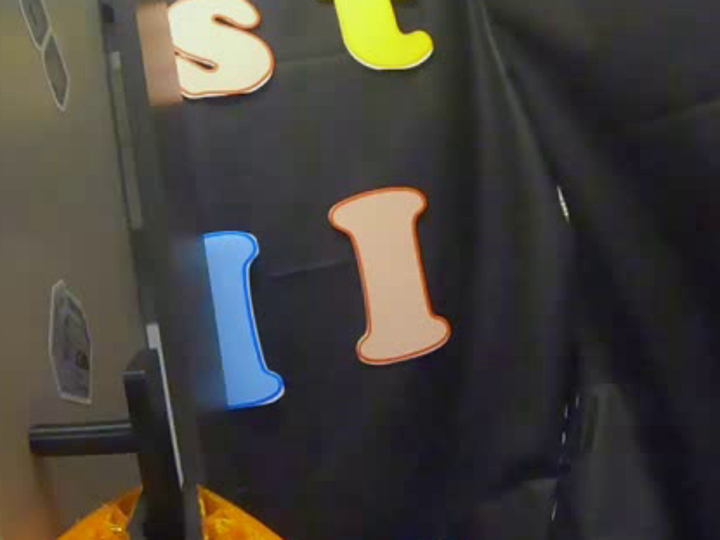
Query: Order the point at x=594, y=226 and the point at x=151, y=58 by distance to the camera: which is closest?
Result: The point at x=151, y=58.
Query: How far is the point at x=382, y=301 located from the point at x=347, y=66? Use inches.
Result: 18.0 inches.
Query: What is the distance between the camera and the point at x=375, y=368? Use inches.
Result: 36.2 inches.
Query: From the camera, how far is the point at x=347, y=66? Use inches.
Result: 36.3 inches.
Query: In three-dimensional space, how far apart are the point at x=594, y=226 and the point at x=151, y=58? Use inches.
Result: 28.2 inches.
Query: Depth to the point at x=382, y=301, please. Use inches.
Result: 36.2 inches.
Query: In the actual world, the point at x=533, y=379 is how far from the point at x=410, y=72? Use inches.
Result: 25.0 inches.
